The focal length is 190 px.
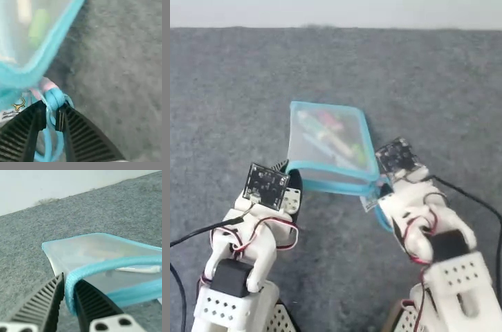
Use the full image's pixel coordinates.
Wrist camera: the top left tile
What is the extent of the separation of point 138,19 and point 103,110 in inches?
5.10

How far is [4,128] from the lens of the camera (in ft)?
0.315

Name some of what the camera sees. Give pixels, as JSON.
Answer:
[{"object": "zip cord", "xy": [54, 97]}]

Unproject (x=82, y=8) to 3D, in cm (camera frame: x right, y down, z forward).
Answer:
(0.2, -8.9, 23.3)

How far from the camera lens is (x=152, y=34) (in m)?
0.249

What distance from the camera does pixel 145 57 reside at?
0.782 ft

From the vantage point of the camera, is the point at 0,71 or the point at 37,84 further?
the point at 37,84

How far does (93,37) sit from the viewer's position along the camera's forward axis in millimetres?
227

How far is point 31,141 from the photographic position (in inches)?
3.86

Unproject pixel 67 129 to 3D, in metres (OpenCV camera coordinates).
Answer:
(-0.008, 0.027, 0.107)

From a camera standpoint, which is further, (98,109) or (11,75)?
(98,109)

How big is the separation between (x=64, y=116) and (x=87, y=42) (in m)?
0.127

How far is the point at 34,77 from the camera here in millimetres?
126

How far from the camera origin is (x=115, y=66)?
225 mm

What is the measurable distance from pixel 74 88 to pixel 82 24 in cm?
8.0

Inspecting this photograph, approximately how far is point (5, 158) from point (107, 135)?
138mm

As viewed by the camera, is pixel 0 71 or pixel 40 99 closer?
pixel 0 71

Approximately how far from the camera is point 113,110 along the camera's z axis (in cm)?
21.1
